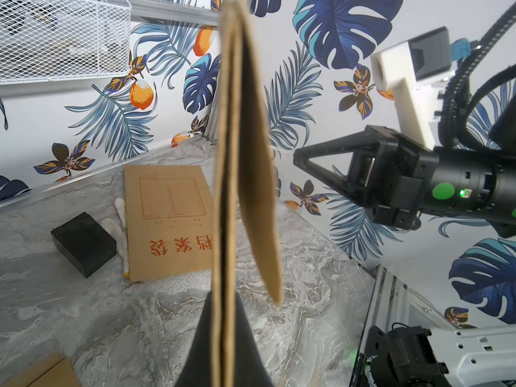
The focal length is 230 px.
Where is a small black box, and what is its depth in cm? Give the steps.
Position in the image: (81, 238)
Edge pixels: (66, 223), (104, 263)
Apparent size = sqrt((104 - 66)^2 + (263 - 223)^2) = 55 px
Physical size ≈ 10.8 cm
Depth = focal length * physical size / apparent size = 230 * 10.8 / 55 = 45.2 cm
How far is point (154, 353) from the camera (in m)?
0.386
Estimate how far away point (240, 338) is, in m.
0.068
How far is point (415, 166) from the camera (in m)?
0.202
